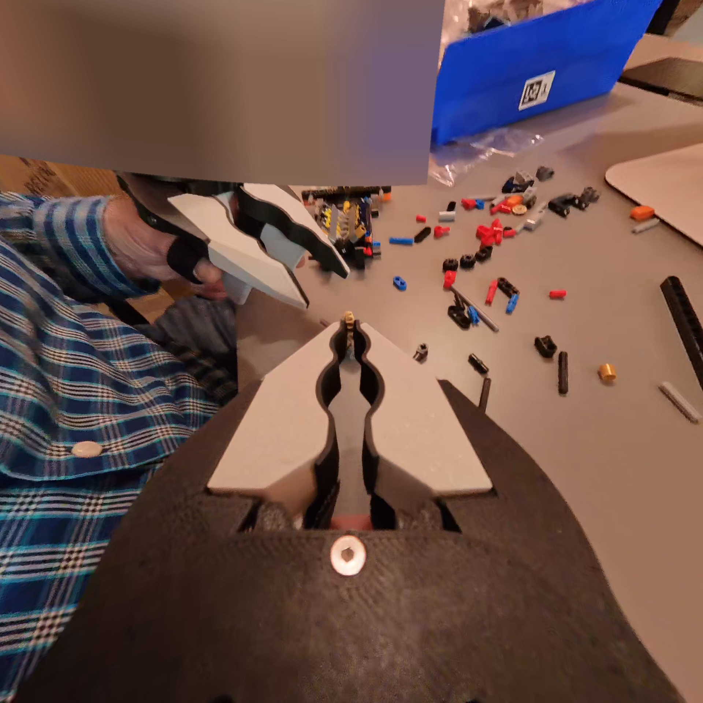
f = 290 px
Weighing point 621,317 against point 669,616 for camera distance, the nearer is point 669,616.
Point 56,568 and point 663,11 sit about 112.7 inches from each other.
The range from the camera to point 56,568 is 4.3 inches.
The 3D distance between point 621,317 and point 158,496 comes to 11.0 inches.
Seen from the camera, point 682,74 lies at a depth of 16.0 inches.
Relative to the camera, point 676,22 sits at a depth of 88.0 inches.
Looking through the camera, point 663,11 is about 59.5 inches away.
